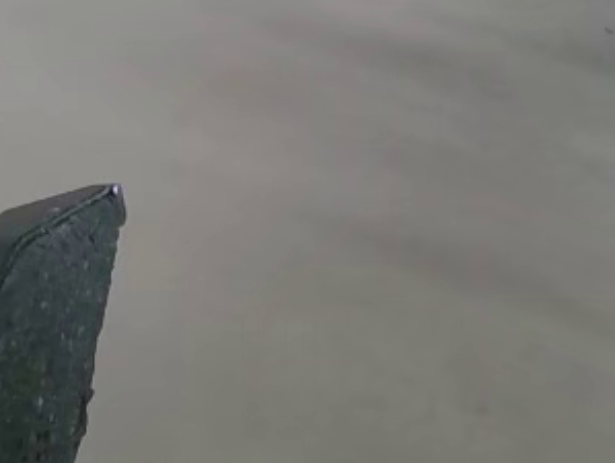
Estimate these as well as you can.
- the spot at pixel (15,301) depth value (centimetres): 7.2
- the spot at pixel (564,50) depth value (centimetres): 26.3
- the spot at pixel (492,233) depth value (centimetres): 20.1
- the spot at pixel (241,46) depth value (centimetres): 25.5
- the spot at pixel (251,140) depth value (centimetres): 22.2
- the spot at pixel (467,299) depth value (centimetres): 18.6
